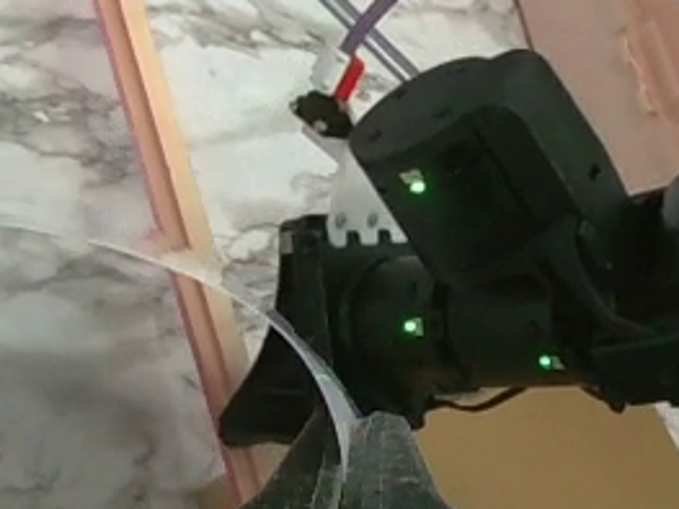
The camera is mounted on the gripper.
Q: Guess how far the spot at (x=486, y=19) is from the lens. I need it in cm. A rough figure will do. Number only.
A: 89
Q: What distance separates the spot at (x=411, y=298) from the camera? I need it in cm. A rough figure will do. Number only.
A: 40
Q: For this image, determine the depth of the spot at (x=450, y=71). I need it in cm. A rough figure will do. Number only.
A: 35
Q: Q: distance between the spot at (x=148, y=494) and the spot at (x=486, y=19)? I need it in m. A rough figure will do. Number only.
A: 0.55
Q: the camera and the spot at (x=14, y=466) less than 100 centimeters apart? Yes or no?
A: Yes.
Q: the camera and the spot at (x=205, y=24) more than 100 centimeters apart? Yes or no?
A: No.
